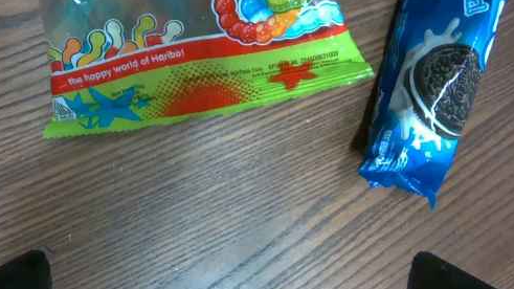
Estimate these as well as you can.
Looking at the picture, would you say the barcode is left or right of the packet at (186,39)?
left
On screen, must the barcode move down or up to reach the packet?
up
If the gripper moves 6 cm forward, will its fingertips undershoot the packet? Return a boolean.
True
